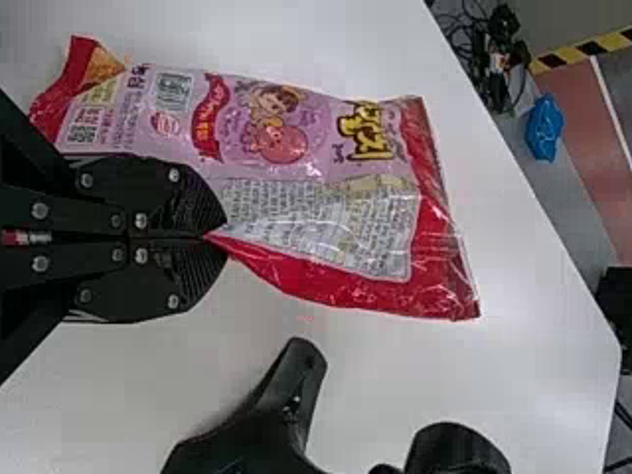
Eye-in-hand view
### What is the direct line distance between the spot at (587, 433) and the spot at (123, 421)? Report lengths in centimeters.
84.3 cm

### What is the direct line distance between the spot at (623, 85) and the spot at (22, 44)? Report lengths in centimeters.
408.8 cm

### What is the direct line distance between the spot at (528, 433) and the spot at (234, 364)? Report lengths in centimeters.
52.1 cm

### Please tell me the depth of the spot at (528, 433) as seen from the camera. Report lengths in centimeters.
62.0 cm

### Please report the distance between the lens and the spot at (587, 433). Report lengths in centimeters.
76.7 cm

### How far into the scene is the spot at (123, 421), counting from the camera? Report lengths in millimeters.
282 mm

